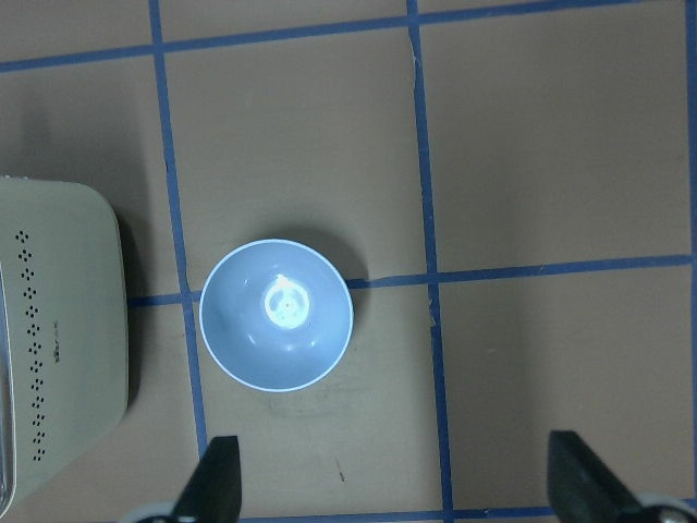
<question>Estimate depth: the spot at pixel column 90, row 76. Give it in cm. No need to be exact. Digits only.</question>
<answer>43</answer>
<question>What distance separates the spot at pixel column 39, row 404 from the camera (cm)? No need to be exact. Digits only.</question>
<answer>34</answer>
<question>From the camera's point of view, is the spot at pixel column 550, row 461 or the spot at pixel column 658, row 316 farther away?</question>
<answer>spot at pixel column 658, row 316</answer>
<question>what depth is the spot at pixel column 452, row 118 at
Give it in cm. No need to be exact. Digits only.</question>
<answer>42</answer>
<question>In three-dimensional space, how far apart are the spot at pixel column 90, row 76 and the spot at pixel column 550, row 461 (cm)? No need to be exact. Digits only.</question>
<answer>45</answer>
<question>Estimate the real-world distance between the spot at pixel column 150, row 302 and the spot at pixel column 39, row 404. Give it in cm. No need to be exact. Digits only.</question>
<answer>13</answer>
<question>i need the depth for the spot at pixel column 150, row 302
Give it in cm. No need to be exact. Digits only.</question>
<answer>46</answer>
